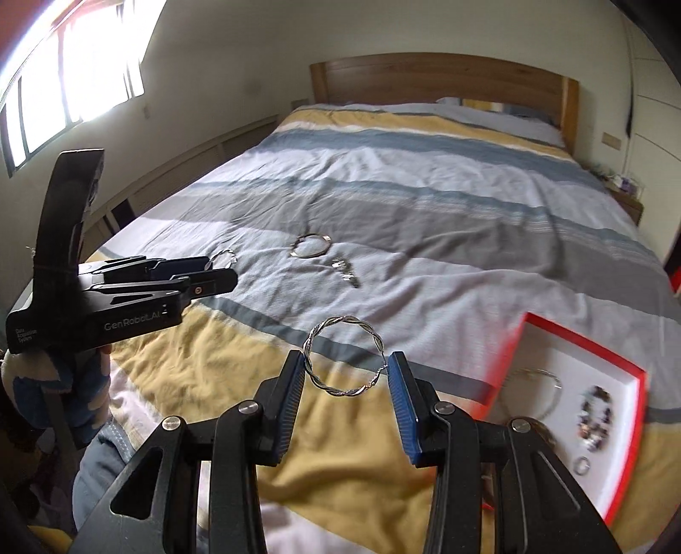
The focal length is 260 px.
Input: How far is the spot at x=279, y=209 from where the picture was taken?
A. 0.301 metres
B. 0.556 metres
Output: B. 0.556 metres
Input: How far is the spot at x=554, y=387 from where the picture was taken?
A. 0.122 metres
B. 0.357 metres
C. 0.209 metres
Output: C. 0.209 metres
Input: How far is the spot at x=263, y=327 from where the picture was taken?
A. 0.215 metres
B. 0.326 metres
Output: B. 0.326 metres
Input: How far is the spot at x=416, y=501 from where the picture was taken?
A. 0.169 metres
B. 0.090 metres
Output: A. 0.169 metres
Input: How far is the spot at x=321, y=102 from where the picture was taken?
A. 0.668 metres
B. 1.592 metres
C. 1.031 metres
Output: B. 1.592 metres
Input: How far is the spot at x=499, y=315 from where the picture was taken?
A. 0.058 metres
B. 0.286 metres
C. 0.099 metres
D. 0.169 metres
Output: B. 0.286 metres
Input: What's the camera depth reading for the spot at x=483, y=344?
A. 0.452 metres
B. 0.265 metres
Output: B. 0.265 metres
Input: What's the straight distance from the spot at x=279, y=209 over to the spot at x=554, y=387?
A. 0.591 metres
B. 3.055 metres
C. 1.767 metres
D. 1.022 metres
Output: A. 0.591 metres
